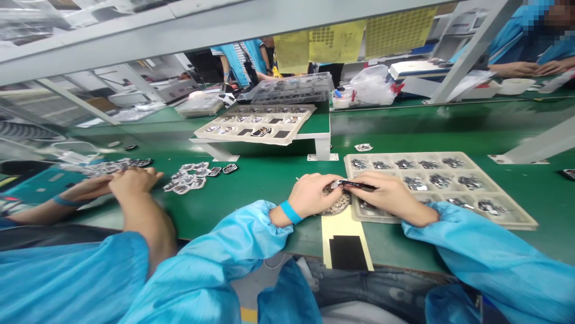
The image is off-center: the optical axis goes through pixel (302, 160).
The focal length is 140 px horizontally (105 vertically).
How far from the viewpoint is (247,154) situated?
1.718ft

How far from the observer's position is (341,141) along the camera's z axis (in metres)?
0.861

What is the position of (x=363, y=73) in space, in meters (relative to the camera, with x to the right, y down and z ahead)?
(0.256, -0.486, 0.585)

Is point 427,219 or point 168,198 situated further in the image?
point 168,198

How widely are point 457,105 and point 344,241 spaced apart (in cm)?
88.8

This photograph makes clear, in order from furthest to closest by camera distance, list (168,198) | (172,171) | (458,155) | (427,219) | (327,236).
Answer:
1. (172,171)
2. (168,198)
3. (458,155)
4. (327,236)
5. (427,219)

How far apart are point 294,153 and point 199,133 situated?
288 millimetres

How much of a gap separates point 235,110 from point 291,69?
30.7cm

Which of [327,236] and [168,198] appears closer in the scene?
[327,236]

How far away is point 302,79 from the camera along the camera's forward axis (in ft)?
1.802

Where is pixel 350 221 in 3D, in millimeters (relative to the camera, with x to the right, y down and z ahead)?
(106, 175, 303)

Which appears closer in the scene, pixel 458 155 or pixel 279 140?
pixel 279 140

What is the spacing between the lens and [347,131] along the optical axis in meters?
0.812

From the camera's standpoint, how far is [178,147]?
41.10 inches

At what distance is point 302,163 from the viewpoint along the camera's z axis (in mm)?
469

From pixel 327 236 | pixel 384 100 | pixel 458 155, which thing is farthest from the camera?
pixel 384 100

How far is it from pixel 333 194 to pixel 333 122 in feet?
2.017

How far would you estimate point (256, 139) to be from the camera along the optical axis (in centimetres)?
33.1

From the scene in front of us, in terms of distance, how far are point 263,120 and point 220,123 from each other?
134mm

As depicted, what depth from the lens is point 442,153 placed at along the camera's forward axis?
378 millimetres

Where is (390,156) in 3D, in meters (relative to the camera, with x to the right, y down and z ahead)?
(0.252, -0.016, 0.400)

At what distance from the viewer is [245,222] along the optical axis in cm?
25.8

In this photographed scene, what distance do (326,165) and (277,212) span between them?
11.15 inches
